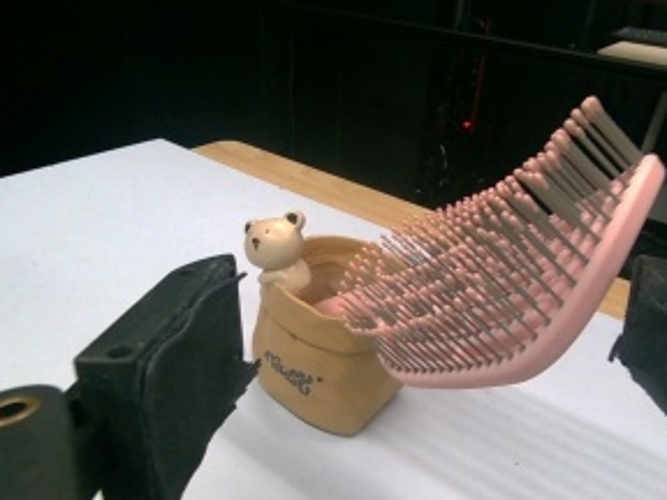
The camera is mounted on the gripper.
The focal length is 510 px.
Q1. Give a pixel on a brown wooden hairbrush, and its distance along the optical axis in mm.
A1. not in the image

